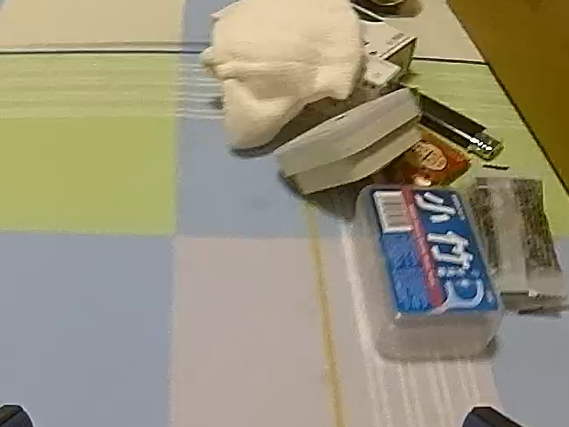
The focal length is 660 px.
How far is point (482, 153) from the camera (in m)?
0.389
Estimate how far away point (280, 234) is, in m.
0.338
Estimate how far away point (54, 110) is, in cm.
39.1
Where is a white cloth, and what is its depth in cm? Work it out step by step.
Pixel: (288, 46)
Edge pixels: (220, 80), (361, 34)
Size in pixels = √((361 - 220)² + (80 - 34)²) = 148 px
Physical size ≈ 8.5 cm
Distance from the camera = focal length × physical size / size in pixels = 660 × 8.5 / 148 = 37.9 cm
